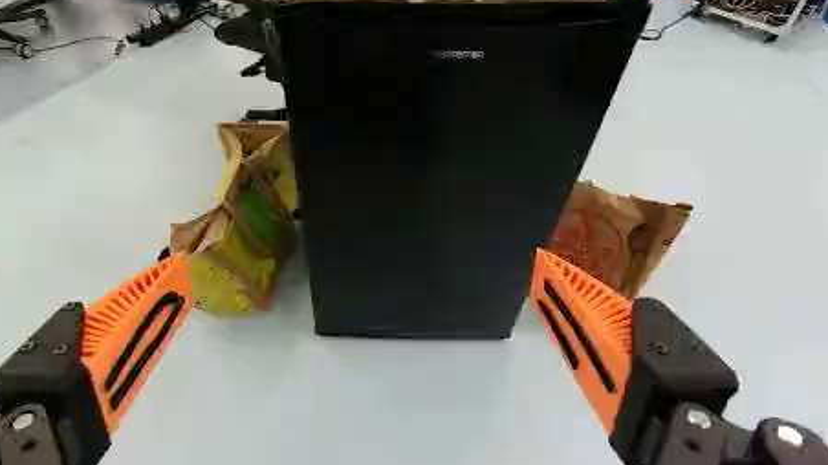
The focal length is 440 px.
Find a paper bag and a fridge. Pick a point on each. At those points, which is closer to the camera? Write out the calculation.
Paper bag: at (242, 240), depth ≈ 104.2 cm
Fridge: at (458, 171), depth ≈ 68.4 cm
Depths: 68.4 < 104.2
Closer to the camera: fridge
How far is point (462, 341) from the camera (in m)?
1.02
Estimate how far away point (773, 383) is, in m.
0.94
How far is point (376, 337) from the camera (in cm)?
101.7
